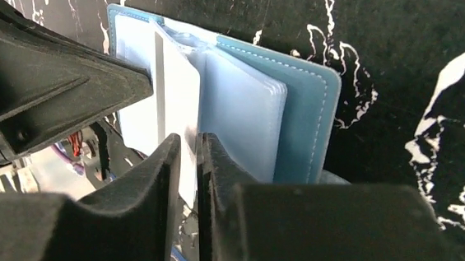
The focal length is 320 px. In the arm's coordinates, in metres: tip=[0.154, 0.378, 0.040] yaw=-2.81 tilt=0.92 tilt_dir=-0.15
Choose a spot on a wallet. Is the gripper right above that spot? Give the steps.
Wallet: at (267, 102)
Going straight down, the gripper lands at: (191, 137)
Error right in the image ≈ 0.038 m
Error up in the image ≈ 0.033 m
Image right, in the arm's axes = (cos(yaw), sin(yaw)) = (cos(-2.81), sin(-2.81)) = (-0.946, -0.326)
Image up, in the arm's axes = (-sin(yaw), cos(yaw)) = (0.326, -0.946)
Move = error right · image right + error up · image up = 0.038 · (-0.946, -0.326) + 0.033 · (0.326, -0.946) = (-0.025, -0.044) m
Target = tip + move = (0.154, 0.378) + (-0.025, -0.044) = (0.129, 0.334) m
Distance to move = √((-0.025)² + (-0.044)²) = 0.051 m
Lined up (within 0.02 m)? 0.051 ≥ 0.02, so no
